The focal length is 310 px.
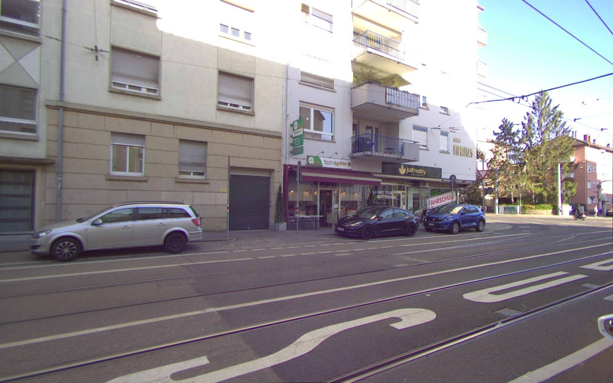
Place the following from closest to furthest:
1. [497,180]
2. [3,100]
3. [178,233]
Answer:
[178,233] < [3,100] < [497,180]

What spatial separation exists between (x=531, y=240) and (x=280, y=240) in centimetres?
984

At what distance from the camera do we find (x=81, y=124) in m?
11.6

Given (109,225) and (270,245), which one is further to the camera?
(270,245)

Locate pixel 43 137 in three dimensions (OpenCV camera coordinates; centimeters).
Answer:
(-935, -192, 1107)

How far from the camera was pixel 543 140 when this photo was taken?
50.0 m

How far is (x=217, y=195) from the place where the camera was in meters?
14.3

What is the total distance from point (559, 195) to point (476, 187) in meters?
14.6

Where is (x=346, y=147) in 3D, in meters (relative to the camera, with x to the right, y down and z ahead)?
(2.20, -2.59, 18.36)

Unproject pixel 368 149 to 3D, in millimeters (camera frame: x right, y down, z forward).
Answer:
(3288, -2320, 17247)

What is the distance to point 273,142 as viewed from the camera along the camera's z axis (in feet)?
51.8

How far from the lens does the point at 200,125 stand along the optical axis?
13.9 meters

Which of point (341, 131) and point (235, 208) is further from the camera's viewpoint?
point (341, 131)

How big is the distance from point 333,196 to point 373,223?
17.1ft

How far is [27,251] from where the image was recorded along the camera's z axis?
8802mm

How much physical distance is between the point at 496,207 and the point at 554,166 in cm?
1056

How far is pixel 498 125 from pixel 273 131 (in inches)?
2244

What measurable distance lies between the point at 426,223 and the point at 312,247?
386 inches

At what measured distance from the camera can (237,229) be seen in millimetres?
14505

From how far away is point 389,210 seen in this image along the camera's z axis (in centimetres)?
1533

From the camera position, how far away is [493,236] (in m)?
13.2

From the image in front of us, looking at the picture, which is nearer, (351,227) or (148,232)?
(148,232)

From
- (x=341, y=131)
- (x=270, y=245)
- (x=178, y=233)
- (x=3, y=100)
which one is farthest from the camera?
(x=341, y=131)
